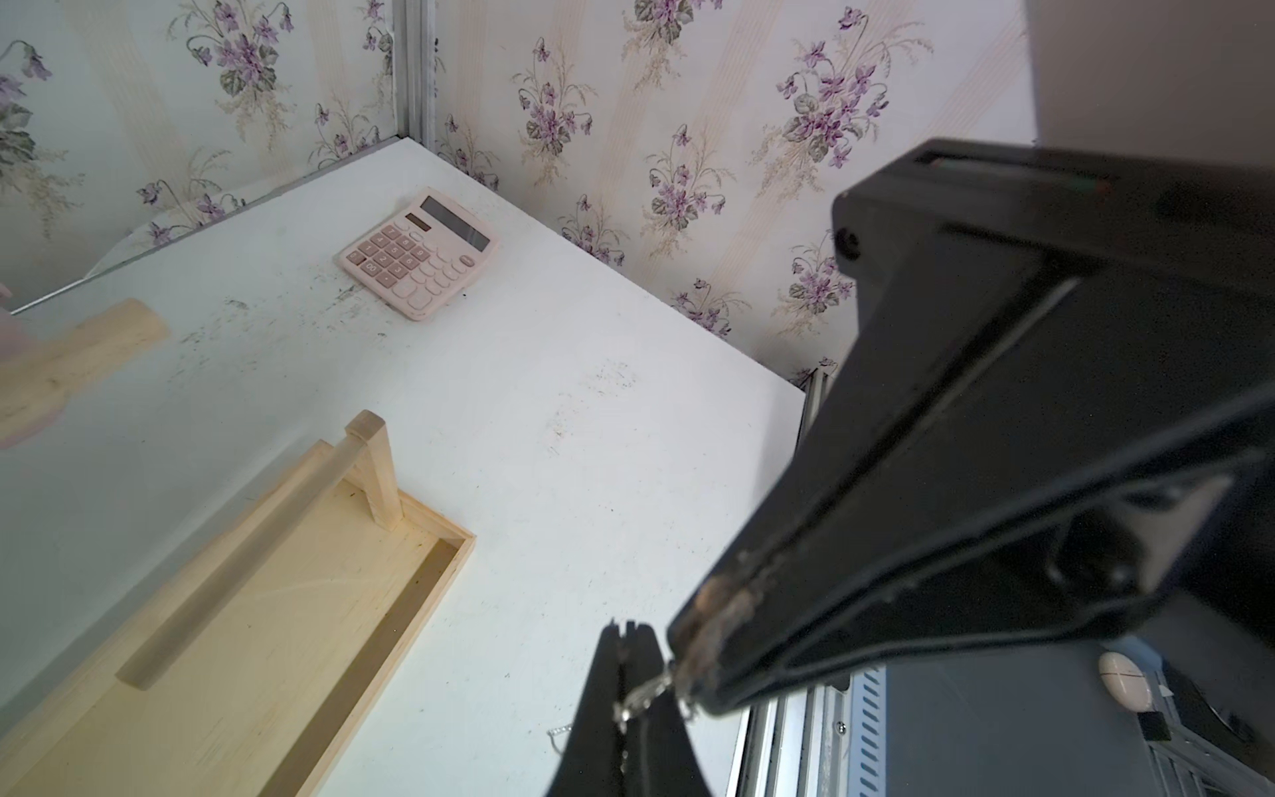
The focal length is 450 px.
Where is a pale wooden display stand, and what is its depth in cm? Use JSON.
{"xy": [223, 699], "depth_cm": 29.5}
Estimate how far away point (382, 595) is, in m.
0.36
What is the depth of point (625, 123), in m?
0.60
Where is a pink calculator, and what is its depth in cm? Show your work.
Pixel: (427, 250)
Opposite edges: (374, 291), (472, 215)
Span in the image = sqrt((472 - 374)**2 + (291 - 215)**2) = 124 px
True span ~ 14.9 cm
Depth = focal length * true span / span in the image = 450 * 14.9 / 124 = 54.1 cm
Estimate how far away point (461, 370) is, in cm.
49.1
